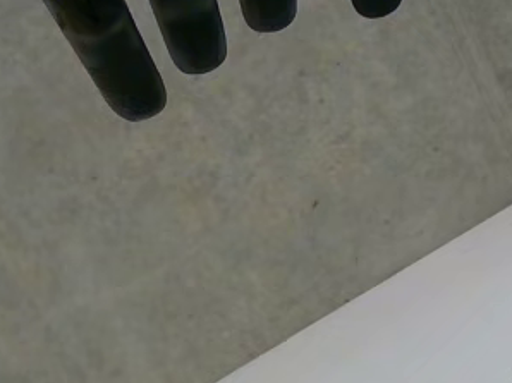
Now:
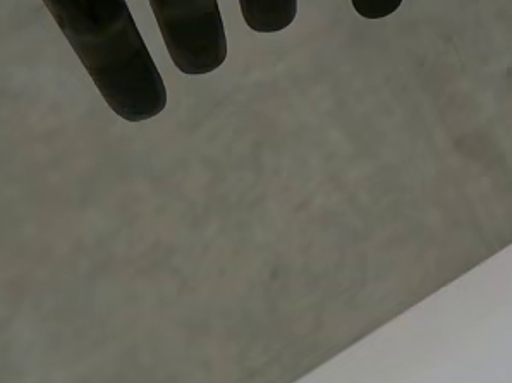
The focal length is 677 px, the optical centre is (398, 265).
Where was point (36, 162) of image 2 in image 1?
[85, 85]
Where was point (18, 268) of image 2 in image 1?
[67, 190]
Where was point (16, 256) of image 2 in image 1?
[65, 178]
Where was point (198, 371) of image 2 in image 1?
[240, 297]
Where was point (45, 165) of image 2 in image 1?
[94, 89]
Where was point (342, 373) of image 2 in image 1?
[382, 302]
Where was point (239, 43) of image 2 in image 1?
out of view
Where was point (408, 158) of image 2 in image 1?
[451, 91]
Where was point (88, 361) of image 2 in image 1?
[134, 283]
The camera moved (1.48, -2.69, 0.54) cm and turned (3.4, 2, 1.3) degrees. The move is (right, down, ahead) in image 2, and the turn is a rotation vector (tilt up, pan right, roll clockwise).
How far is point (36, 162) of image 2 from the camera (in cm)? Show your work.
Match in image 1: (85, 85)
Lens distortion: small
Without the rotation = (85, 85) rotated by (-3.4, -2, -1.3) degrees = (57, 132)
Disparity in y = 132 − 162 = -30 px
Pixels from centre = 132 − 265 = -133 px
Depth = (focal length × move down − pixels from centre × move ahead) / disparity = (677 × (-2.69) − (-133) × 0.54) / (-30) = (-1821.13 − (-71.82)) / (-30) = -1749.31 / (-30) = 58.3 cm
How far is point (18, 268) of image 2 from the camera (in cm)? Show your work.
Match in image 1: (67, 190)
Lens distortion: small
Without the rotation = (67, 190) rotated by (-3.4, -2, -1.3) degrees = (38, 237)
Disparity in y = 237 − 268 = -31 px
Pixels from centre = 237 − 265 = -28 px
Depth = (focal length × move down − pixels from centre × move ahead) / disparity = (677 × (-2.69) − (-28) × 0.54) / (-31) = (-1821.13 − (-15.12)) / (-31) = -1806.01 / (-31) = 58.3 cm
